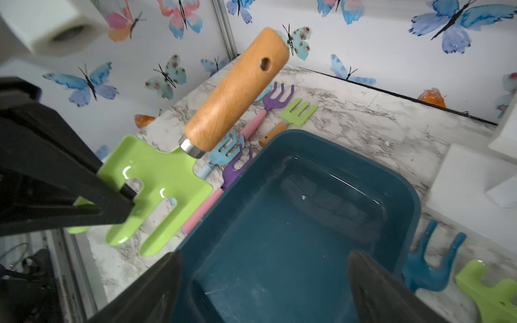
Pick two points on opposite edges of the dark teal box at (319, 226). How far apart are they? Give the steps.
True size ≈ 30.4 cm
Endpoints: (196, 226), (416, 226)
Size in pixels = 416 - 196 = 220 px
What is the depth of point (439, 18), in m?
0.334
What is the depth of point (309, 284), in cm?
27.1
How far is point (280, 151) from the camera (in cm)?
37.0
